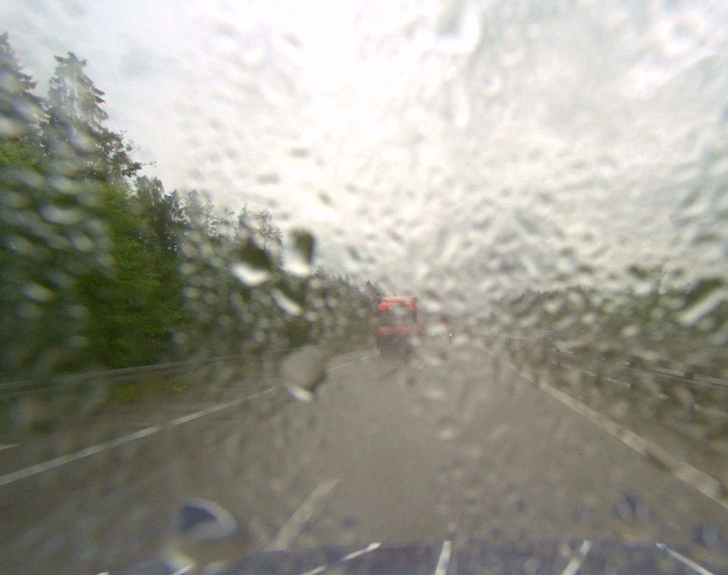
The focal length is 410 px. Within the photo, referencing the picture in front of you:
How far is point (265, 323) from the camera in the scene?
96.0 feet

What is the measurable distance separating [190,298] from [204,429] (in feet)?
39.8

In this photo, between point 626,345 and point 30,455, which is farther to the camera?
point 626,345

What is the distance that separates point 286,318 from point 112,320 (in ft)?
52.4

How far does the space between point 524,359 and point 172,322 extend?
15075mm

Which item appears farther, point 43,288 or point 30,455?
point 43,288

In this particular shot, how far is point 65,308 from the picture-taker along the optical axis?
47.1ft

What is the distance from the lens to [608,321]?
148 ft

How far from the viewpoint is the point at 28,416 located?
11.4 meters

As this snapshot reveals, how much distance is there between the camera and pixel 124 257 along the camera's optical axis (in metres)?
13.4

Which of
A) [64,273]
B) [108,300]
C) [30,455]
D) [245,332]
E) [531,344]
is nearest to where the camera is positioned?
[30,455]

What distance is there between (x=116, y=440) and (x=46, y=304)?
6.41 m

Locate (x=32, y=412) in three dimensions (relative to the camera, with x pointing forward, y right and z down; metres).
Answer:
(11.06, -7.36, 2.97)

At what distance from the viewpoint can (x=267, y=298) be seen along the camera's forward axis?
2739 cm

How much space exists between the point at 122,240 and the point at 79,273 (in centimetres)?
205

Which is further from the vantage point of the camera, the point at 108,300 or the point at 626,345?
the point at 626,345

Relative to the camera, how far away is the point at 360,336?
2066 inches

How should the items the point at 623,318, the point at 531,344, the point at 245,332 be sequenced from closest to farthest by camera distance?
1. the point at 531,344
2. the point at 245,332
3. the point at 623,318

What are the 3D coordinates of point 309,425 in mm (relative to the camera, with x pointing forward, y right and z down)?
(7584, -899, 2492)

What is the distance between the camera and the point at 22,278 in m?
12.9

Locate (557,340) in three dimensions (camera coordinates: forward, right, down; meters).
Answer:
(27.72, 14.13, 3.73)

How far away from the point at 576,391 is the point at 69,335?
14.2 meters

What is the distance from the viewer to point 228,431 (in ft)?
24.6
